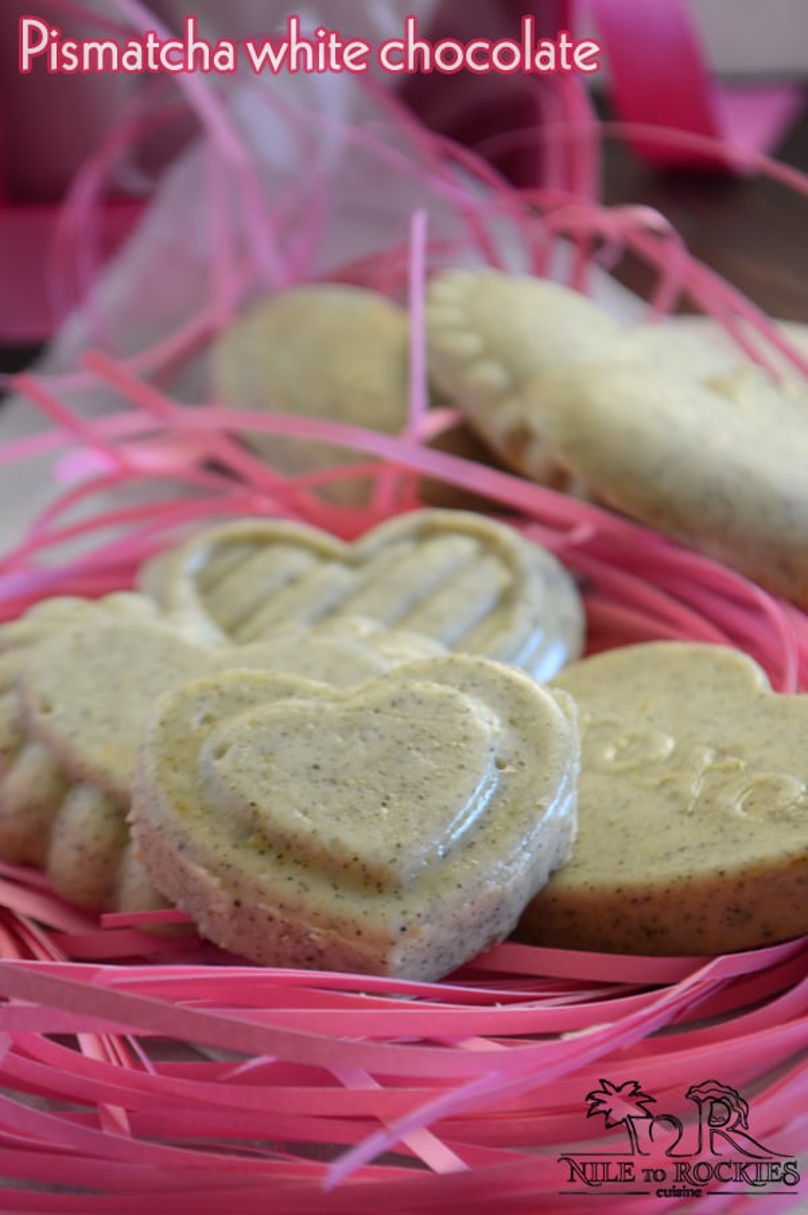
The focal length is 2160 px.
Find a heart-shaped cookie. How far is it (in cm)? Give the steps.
Pixel: (357, 812)
Opposite edges: (135, 825), (571, 800)
Apparent size = √((571 − 135)² + (825 − 800)²) = 437 px
Actual size ≈ 4.0 cm
Depth = focal length × actual size ÷ apparent size = 2160 × 4.0 ÷ 437 = 19.8 cm
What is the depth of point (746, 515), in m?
0.246
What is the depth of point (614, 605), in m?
0.261
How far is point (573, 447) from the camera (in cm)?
25.2
